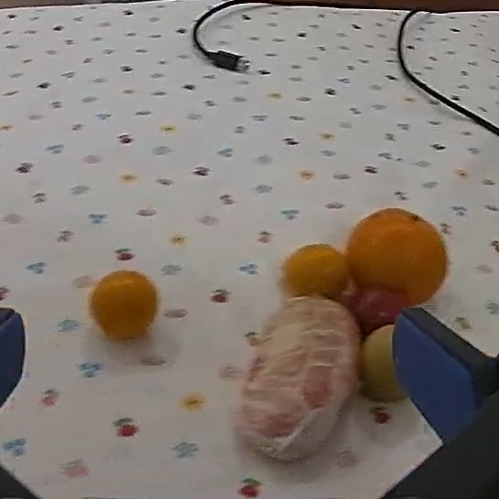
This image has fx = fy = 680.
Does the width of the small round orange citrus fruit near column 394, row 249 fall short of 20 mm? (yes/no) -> no
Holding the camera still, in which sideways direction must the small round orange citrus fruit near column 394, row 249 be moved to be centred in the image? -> left
